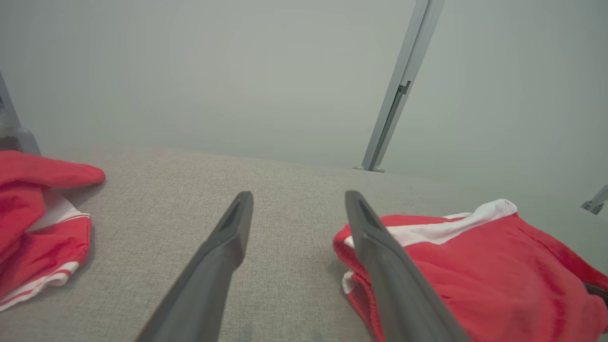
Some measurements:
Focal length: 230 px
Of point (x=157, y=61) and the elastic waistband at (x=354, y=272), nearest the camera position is the elastic waistband at (x=354, y=272).
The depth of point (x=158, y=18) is 0.49 m.
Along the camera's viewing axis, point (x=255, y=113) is 0.63 m out.
